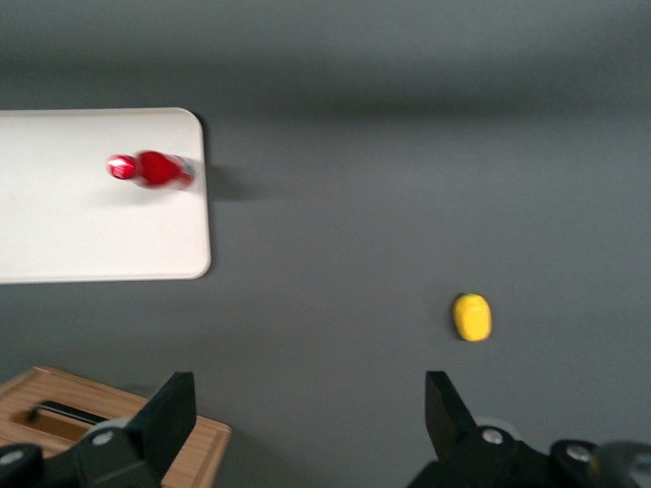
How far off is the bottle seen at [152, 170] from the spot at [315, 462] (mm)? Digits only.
557
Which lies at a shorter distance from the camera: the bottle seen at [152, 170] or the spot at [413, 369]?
bottle seen at [152, 170]
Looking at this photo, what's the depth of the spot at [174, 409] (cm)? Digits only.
12.2
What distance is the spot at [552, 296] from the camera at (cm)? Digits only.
66.3
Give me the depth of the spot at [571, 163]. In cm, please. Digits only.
63.3
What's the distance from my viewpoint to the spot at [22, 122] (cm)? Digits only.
59.9
